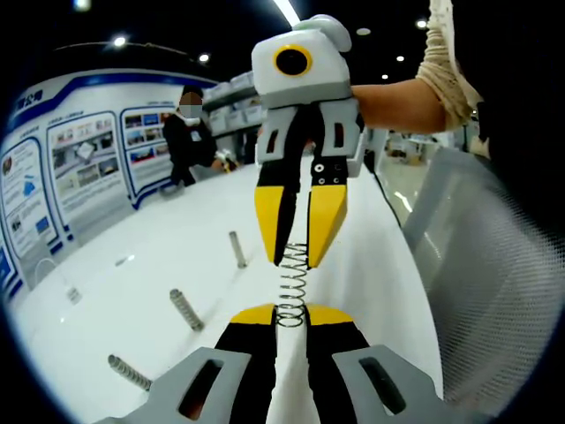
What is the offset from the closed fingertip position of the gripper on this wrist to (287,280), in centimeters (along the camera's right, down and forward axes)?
(-0.2, 2.5, 12.0)

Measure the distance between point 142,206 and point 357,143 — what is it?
244.5 centimetres

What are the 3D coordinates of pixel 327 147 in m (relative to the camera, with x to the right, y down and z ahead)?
(0.028, -0.045, 0.115)

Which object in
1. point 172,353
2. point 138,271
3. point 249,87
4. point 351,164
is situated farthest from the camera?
point 249,87

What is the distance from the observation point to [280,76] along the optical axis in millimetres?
111

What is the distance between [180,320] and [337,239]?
26.7 cm

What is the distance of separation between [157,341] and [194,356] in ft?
0.587

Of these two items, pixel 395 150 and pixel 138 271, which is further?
pixel 395 150

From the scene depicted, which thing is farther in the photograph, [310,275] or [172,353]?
[310,275]

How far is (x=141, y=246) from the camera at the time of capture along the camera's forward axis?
0.394 meters

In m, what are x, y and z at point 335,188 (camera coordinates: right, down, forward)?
(0.027, -0.016, 0.101)

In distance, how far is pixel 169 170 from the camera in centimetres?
215.3

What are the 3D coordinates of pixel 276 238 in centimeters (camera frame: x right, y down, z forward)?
(-0.5, 1.3, 10.7)

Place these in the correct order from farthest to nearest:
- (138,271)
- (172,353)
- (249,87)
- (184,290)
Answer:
(249,87), (138,271), (184,290), (172,353)

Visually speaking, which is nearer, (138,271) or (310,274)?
(310,274)

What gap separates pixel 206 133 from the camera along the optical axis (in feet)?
4.706

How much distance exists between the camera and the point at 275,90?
12.5cm

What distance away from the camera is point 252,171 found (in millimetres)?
1252

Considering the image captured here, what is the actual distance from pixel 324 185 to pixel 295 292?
154 mm

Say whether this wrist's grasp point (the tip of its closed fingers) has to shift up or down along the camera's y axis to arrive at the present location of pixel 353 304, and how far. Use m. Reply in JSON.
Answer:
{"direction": "down", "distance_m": 0.037}

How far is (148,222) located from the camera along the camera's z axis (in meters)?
0.588

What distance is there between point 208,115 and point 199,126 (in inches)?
70.31

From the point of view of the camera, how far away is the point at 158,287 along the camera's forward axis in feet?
0.786

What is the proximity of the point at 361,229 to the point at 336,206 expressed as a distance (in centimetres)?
25.2

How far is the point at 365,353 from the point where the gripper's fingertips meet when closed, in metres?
0.071

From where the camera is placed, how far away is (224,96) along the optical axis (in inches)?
89.02

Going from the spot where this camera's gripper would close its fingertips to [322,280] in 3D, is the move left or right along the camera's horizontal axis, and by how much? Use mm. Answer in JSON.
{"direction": "right", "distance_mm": 43}
